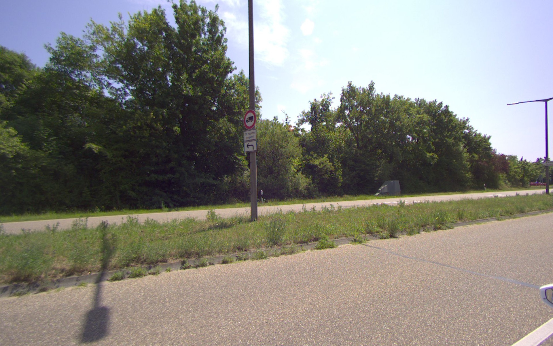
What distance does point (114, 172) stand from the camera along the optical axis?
1764cm

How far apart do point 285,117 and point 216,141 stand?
361 inches

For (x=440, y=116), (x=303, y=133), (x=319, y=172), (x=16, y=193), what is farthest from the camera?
(x=440, y=116)

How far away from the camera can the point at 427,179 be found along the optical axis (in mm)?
42054

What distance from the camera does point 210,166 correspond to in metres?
23.4

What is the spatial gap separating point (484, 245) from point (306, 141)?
25103 millimetres

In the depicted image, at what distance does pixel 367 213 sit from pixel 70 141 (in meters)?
18.6

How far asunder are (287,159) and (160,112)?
46.6 feet

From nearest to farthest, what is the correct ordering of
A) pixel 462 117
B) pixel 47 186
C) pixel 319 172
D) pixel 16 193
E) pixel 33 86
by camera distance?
1. pixel 16 193
2. pixel 47 186
3. pixel 33 86
4. pixel 319 172
5. pixel 462 117

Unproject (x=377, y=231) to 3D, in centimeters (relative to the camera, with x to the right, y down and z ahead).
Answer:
(256, 142, 737)

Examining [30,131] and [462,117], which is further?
[462,117]

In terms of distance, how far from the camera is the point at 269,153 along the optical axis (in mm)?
24399

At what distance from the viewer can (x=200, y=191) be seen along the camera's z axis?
2015 cm

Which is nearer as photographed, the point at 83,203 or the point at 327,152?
the point at 83,203

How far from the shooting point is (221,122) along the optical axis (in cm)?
2699

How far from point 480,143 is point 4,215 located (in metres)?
58.2

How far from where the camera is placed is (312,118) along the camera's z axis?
33.1m

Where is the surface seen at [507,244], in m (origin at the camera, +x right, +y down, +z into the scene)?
(5.20, 1.52, 6.43)

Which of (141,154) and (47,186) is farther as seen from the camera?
(141,154)

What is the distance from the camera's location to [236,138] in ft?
72.5

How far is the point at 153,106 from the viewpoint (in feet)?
56.6

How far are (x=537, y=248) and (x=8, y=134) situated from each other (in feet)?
69.1

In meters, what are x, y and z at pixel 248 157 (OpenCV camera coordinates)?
(-3.10, -1.71, 29.13)
